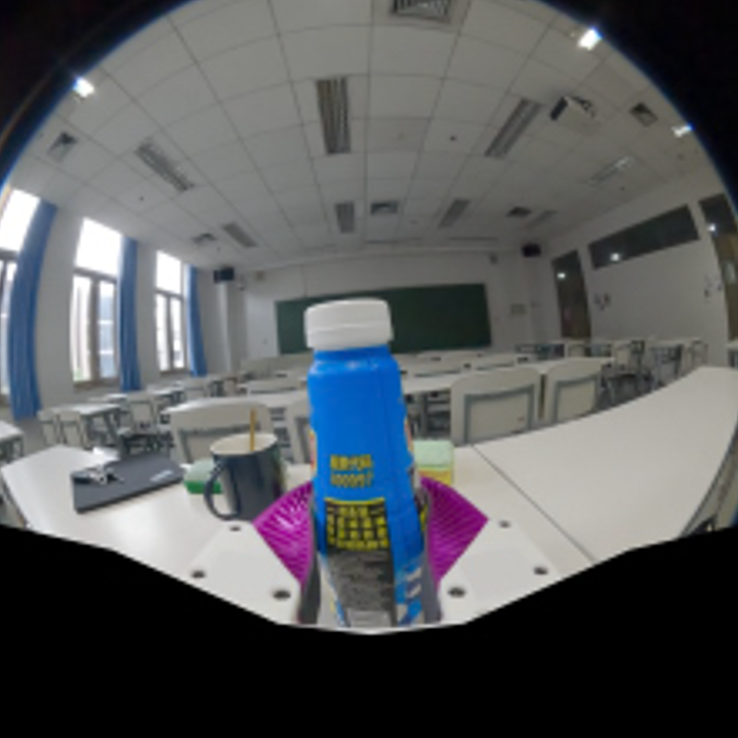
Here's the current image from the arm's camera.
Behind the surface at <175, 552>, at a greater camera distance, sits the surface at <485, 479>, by 13 cm.
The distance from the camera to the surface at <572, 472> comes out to 29 cm.
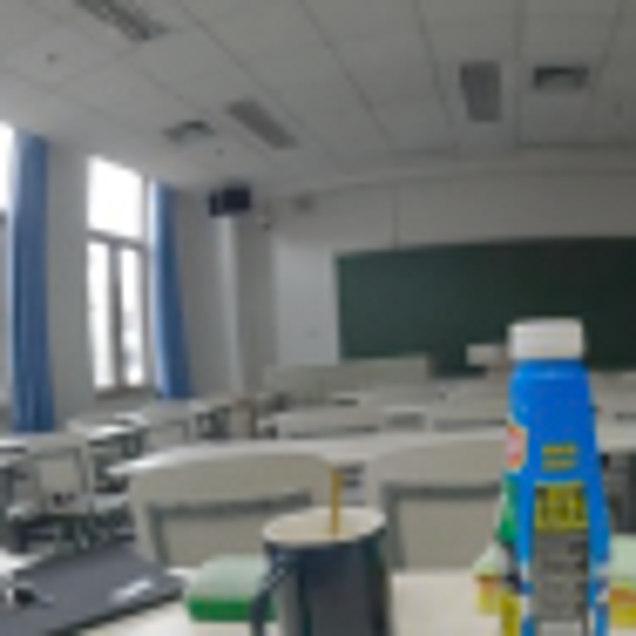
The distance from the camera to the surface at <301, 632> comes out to 47 cm.
